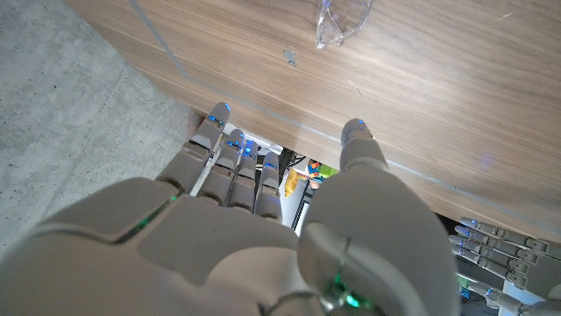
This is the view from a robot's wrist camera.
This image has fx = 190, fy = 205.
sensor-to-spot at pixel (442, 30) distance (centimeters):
16.6
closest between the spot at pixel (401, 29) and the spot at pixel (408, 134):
spot at pixel (401, 29)
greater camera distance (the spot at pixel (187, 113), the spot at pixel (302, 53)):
spot at pixel (187, 113)
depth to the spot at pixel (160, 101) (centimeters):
75.8
